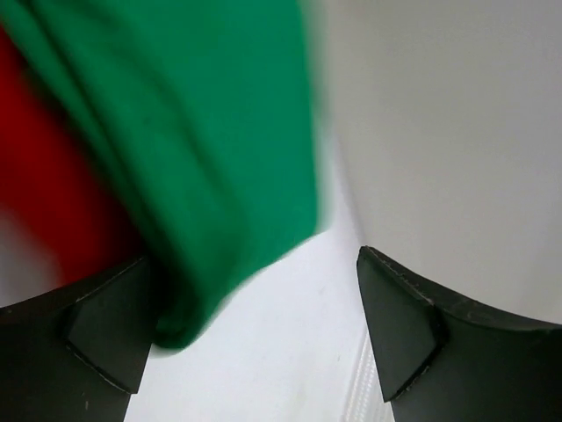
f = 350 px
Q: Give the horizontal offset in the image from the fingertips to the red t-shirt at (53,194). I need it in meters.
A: Left by 0.073 meters
